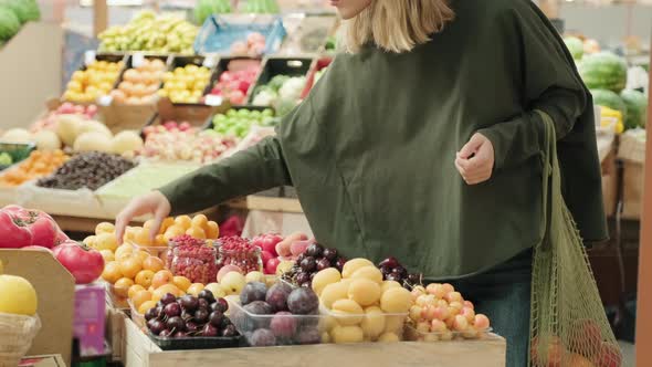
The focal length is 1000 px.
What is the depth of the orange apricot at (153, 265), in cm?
270.4
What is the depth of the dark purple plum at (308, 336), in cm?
208.0
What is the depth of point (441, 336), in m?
2.195
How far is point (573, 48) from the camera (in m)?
7.477
